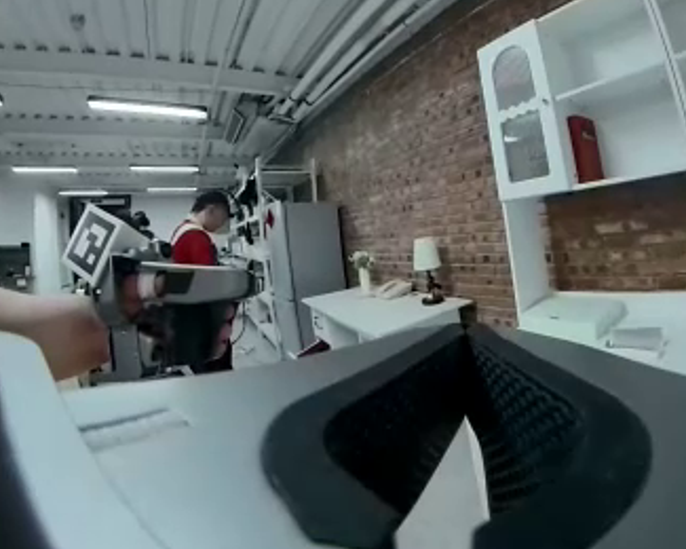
distance from camera to the spot at pixel (x=364, y=62) (cm)	210
lens-to-spot at pixel (x=220, y=165) distance (cm)	519
the spot at pixel (x=549, y=30) z distance from camera (cm)	74
Euclidean the spot at pixel (x=549, y=30)–the spot at pixel (x=570, y=32) (cm)	9
sensor-to-spot at pixel (x=298, y=315) distance (cm)	297
foreground pick, the spot at pixel (x=492, y=345) vs the spot at pixel (x=583, y=96)	spot at pixel (x=492, y=345)
the spot at pixel (x=570, y=32) distance from lens (cm)	72
